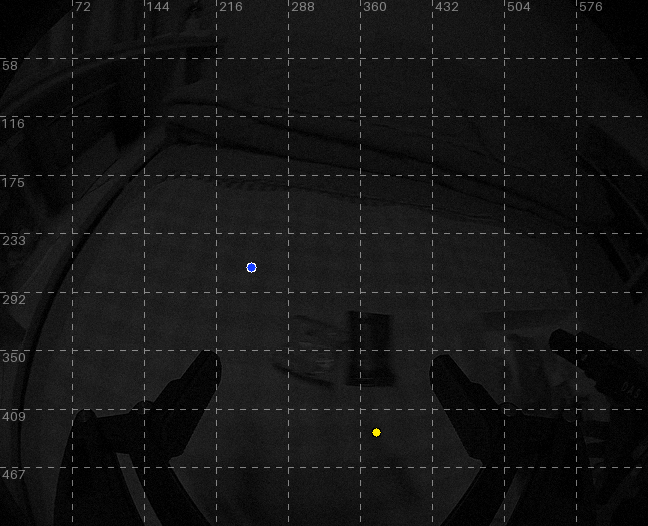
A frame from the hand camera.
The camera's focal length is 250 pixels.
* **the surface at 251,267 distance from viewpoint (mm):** 317
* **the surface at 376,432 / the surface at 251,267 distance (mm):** 239
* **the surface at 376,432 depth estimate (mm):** 214
